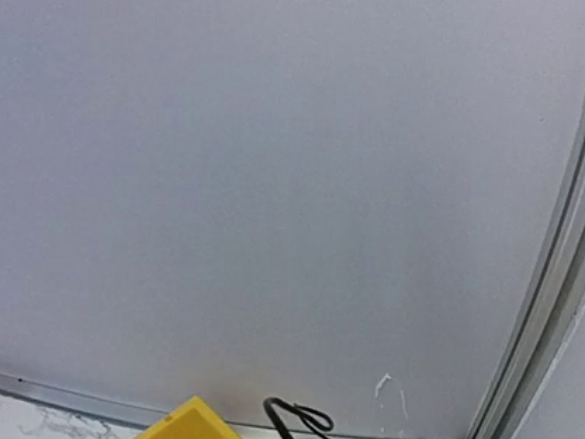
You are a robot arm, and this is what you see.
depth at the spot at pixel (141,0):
26 cm.
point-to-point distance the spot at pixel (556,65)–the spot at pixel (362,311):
22 cm.
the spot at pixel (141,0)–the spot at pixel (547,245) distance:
30 cm.
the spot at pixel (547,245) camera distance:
30 cm.
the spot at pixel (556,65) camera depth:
24 cm.
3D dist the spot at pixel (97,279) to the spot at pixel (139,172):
12 cm.
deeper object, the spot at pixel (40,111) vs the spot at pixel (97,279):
The spot at pixel (97,279).
